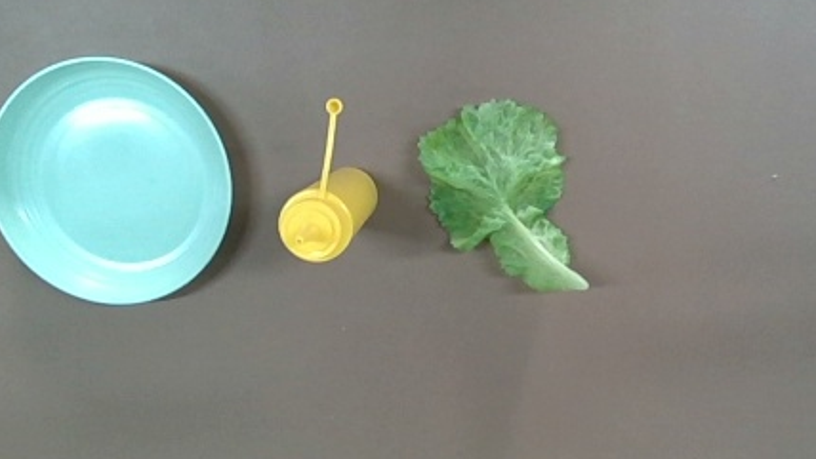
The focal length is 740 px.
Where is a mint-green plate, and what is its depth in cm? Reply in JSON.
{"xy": [105, 162], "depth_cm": 60.3}
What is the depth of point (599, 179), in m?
0.610
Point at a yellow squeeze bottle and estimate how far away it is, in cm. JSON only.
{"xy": [326, 214], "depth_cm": 46.2}
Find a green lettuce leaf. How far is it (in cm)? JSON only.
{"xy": [490, 162], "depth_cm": 58.9}
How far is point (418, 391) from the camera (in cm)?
64.5
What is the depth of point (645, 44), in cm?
58.7
